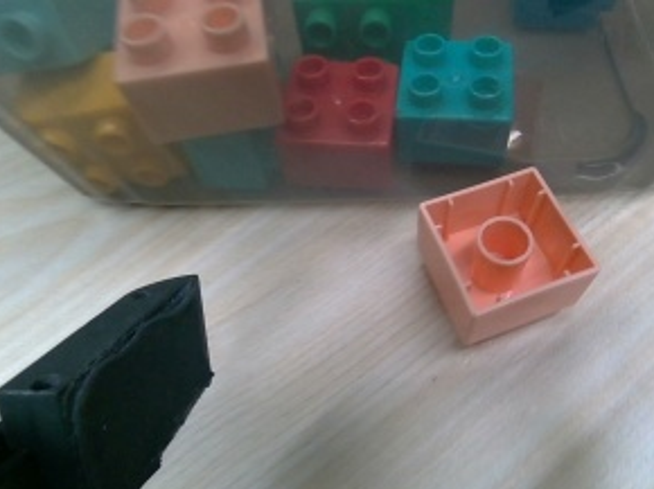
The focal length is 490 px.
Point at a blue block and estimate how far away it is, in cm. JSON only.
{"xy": [231, 158], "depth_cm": 12.5}
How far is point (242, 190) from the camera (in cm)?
13.9
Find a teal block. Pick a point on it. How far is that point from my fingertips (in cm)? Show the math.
Where the fingertips would meet: pixel (434, 303), depth ≈ 11.4 cm
Teal block: pixel (456, 75), depth ≈ 9.9 cm
Ahead = object depth - fingertip depth = 9.9 - 11.4 = -1.5 cm
Right of the fingertips ≈ 0.3 cm
Down from the fingertips ≈ -4.7 cm
Distance = √(ahead² + right² + down²) = √((-1.5)² + 0.3² + (-4.7)²) = 4.9 cm
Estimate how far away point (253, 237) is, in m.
0.145
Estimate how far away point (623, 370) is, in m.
0.123
